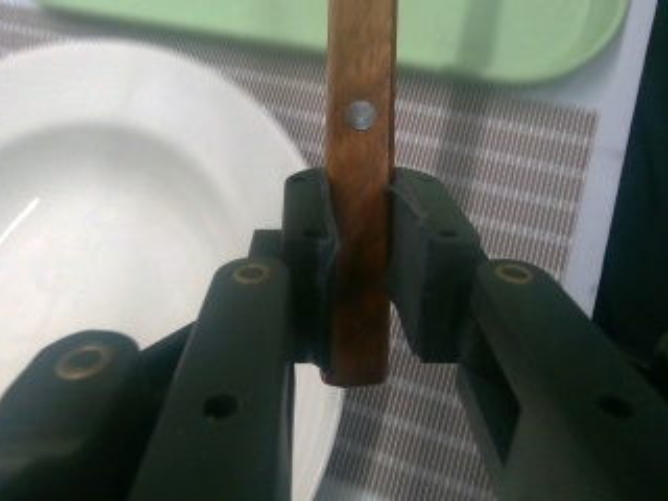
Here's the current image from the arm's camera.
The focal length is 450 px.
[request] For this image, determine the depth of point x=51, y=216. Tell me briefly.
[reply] Measured from the camera, point x=51, y=216 is 0.181 metres away.
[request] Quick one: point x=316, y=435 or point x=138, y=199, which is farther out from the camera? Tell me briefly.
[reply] Of the two, point x=138, y=199 and point x=316, y=435, the farther is point x=138, y=199.
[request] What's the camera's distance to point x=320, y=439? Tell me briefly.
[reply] In camera coordinates, point x=320, y=439 has a depth of 0.127 metres.
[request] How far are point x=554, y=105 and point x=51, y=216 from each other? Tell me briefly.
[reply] The direct distance between point x=554, y=105 and point x=51, y=216 works out to 0.200 metres.
